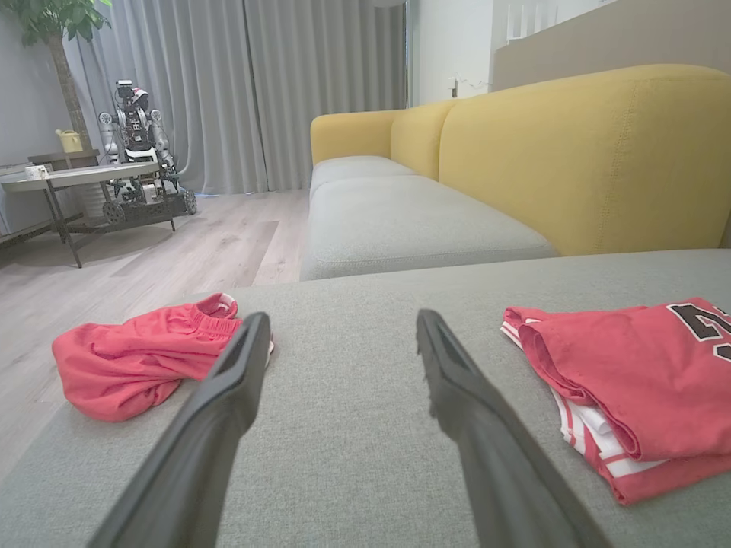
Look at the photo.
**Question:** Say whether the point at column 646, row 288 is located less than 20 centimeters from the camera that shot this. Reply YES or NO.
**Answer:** NO.

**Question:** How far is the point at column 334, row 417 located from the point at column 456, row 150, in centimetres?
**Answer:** 144 centimeters.

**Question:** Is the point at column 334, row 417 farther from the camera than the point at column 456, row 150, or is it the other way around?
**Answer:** The point at column 456, row 150.

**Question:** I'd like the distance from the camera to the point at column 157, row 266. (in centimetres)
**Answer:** 186 centimeters.

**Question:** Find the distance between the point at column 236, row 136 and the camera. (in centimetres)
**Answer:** 375 centimeters.

